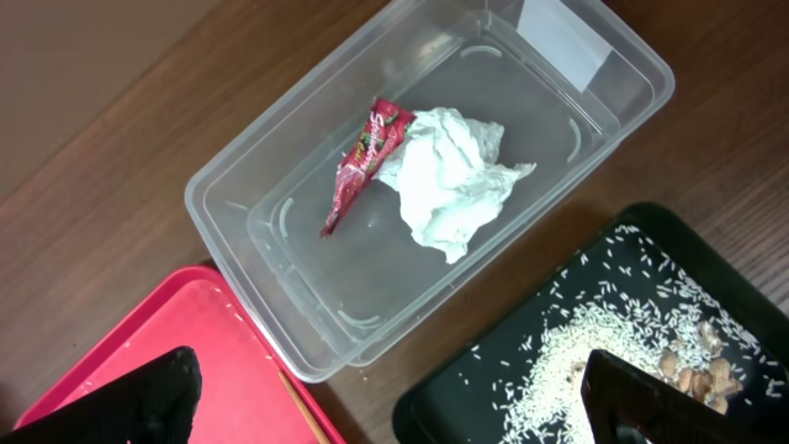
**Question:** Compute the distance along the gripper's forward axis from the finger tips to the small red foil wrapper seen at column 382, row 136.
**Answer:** 28.2 centimetres

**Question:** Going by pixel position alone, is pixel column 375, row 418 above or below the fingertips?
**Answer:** below

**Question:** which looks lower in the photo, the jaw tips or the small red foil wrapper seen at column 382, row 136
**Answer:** the jaw tips

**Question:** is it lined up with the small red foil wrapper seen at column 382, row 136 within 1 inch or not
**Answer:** yes

